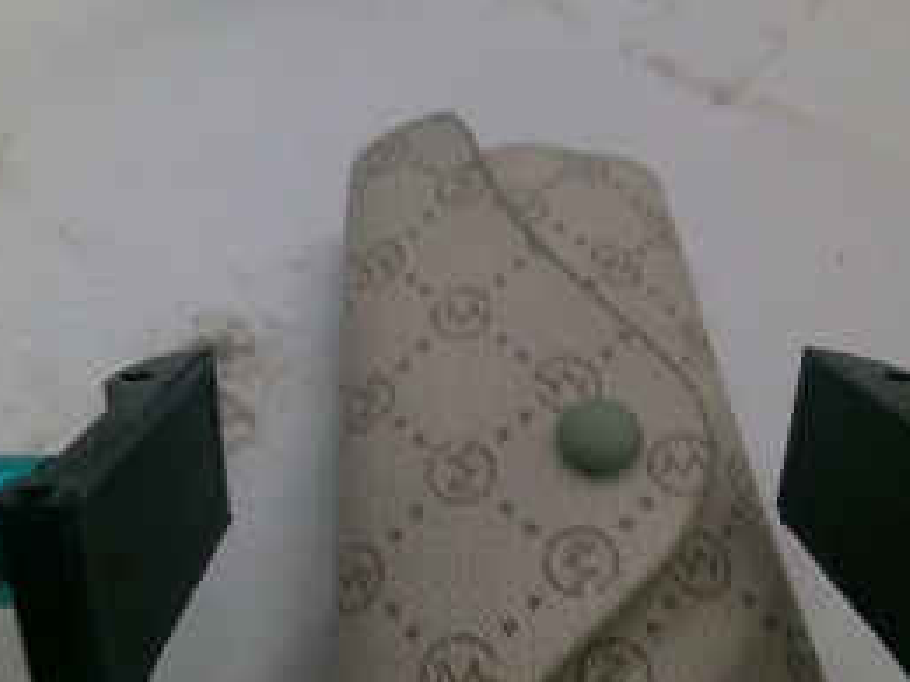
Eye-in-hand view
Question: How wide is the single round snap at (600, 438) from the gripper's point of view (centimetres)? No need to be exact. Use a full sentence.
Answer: To fit around the single round snap at (600, 438), the fingers should spread 1 cm.

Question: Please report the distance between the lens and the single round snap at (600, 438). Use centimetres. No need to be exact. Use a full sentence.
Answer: The camera is separated from the single round snap at (600, 438) by 9 cm.

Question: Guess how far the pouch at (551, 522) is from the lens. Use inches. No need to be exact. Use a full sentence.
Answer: Along the camera's viewing axis, the pouch at (551, 522) is 4 in out.

